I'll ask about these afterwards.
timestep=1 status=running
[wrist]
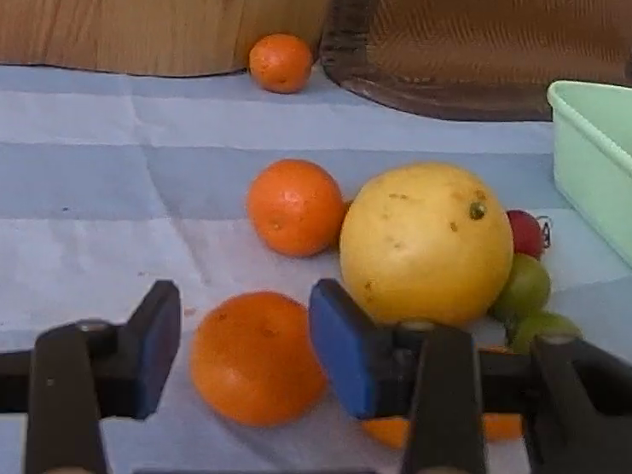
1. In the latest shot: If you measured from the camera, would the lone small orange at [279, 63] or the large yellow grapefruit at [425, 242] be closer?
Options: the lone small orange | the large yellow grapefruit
the large yellow grapefruit
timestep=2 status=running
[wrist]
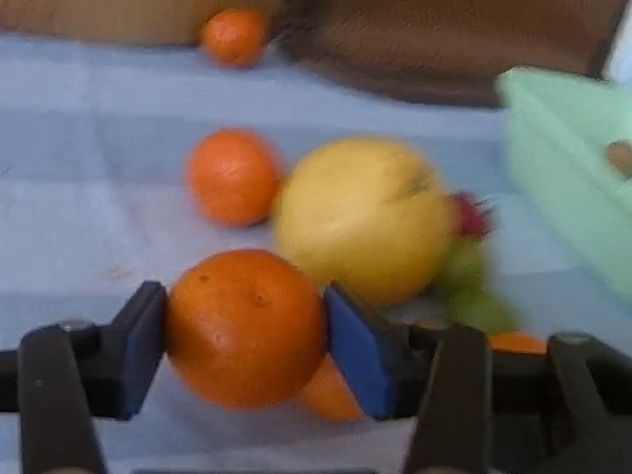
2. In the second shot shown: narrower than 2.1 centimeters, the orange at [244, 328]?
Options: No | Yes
No
